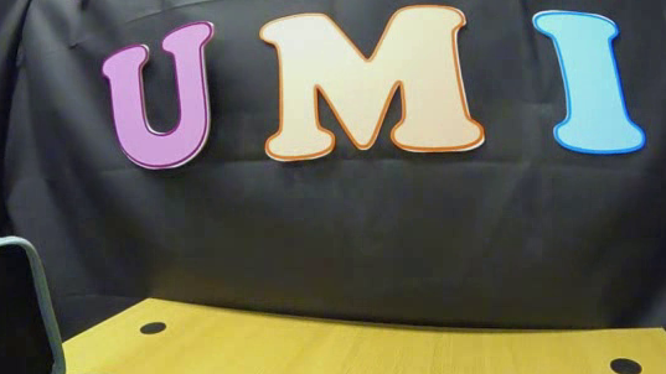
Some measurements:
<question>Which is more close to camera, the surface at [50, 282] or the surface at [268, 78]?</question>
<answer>the surface at [268, 78]</answer>
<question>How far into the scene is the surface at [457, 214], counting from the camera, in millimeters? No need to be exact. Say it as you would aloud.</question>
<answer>six hundred twenty-eight millimetres</answer>
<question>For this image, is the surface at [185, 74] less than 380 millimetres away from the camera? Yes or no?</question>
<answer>no</answer>
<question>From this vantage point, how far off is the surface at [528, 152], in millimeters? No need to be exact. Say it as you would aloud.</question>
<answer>five hundred ninety-two millimetres</answer>
